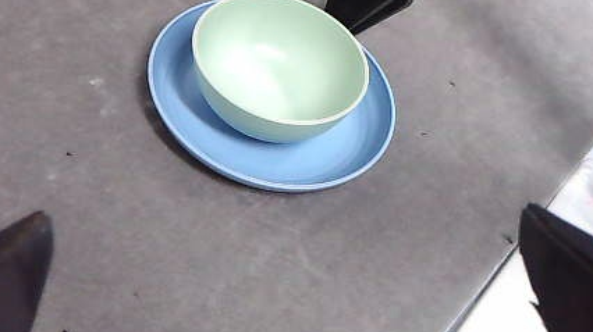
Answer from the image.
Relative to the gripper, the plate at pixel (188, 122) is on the left.
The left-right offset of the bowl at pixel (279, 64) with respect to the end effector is one centimetre to the left.
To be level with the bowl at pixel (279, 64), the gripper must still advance forty centimetres.
